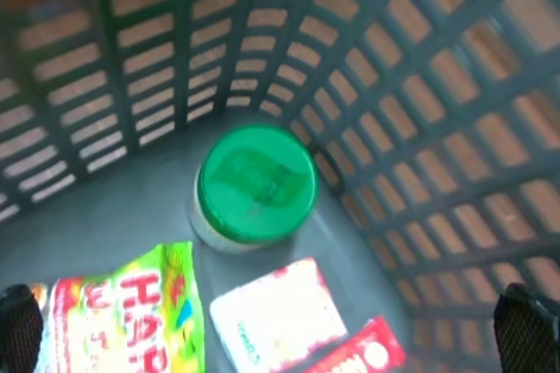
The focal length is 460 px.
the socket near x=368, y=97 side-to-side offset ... Not found
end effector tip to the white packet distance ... 208 millimetres
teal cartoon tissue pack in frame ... No
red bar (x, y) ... x=349, y=365
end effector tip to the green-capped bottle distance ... 159 millimetres
